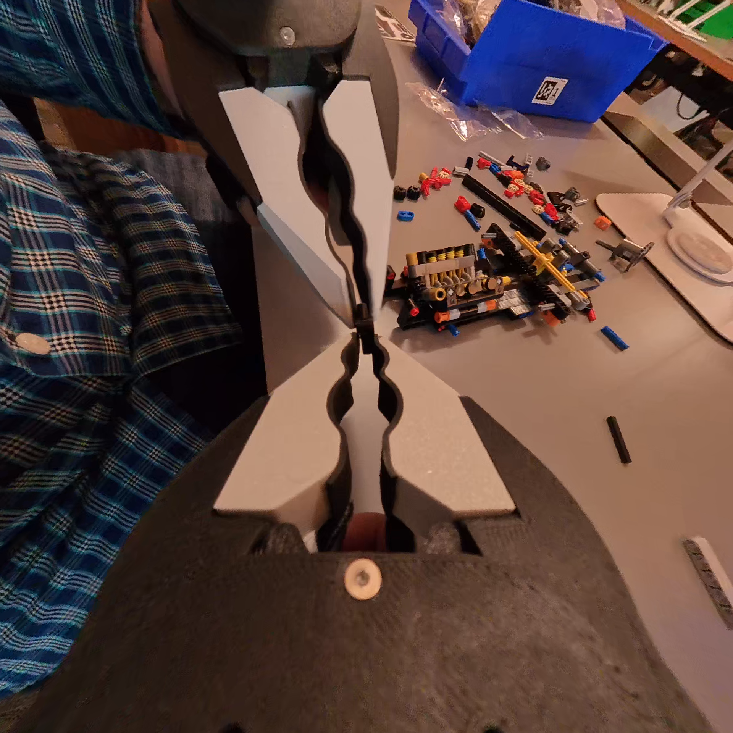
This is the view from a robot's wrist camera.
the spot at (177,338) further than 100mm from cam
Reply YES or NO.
YES
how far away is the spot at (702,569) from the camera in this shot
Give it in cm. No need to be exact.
17cm
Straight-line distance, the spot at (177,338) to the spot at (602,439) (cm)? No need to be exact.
32cm
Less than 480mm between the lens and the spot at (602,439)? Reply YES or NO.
YES
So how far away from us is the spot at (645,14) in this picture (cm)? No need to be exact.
143cm
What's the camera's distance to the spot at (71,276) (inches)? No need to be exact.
6in
